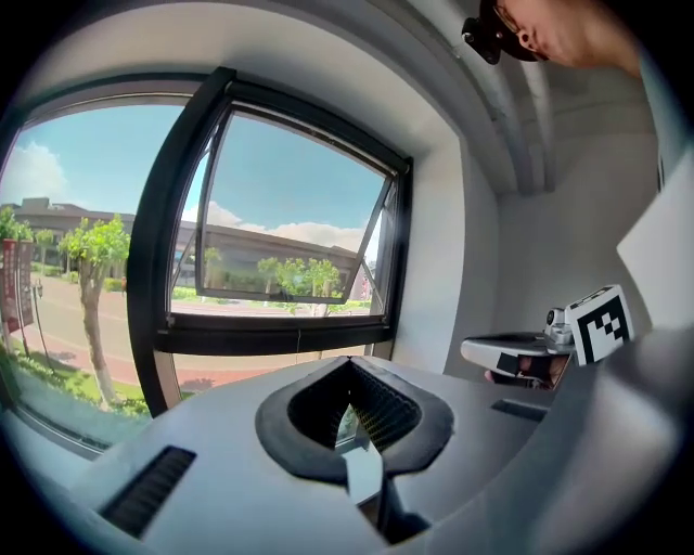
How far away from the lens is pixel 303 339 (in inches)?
21.25

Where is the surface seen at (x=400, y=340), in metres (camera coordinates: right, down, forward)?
(0.237, 0.288, 0.704)

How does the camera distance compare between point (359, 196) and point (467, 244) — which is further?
point (359, 196)

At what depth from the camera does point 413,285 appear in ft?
2.255

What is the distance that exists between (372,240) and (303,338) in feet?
2.054

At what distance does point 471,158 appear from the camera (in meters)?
0.601

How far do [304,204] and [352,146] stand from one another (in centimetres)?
32.5

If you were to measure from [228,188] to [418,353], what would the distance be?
101.3 cm

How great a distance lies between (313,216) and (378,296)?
0.492 m

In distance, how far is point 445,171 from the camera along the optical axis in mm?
582

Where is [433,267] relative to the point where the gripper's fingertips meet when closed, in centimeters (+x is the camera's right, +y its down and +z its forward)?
(33.2, -9.6, 50.8)

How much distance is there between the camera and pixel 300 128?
47.8 centimetres

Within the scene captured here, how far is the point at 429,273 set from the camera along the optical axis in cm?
62.8

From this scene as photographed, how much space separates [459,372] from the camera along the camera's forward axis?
2.100 feet

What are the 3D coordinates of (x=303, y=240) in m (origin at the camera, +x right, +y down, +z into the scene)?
(-0.215, -0.179, 0.751)

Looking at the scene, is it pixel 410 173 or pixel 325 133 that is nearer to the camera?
pixel 325 133

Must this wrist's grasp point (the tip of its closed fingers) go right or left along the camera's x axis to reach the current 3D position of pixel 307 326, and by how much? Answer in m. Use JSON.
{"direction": "left", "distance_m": 0.152}

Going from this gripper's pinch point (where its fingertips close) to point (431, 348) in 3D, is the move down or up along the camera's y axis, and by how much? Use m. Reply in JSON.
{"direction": "down", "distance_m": 0.226}

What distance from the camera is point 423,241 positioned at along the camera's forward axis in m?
0.664

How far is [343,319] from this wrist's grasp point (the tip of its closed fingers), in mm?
566

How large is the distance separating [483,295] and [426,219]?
527mm

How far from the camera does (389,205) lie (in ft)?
2.596

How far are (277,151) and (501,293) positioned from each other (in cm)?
173.1

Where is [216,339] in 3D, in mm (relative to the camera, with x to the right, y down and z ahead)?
(-386, 182, 388)
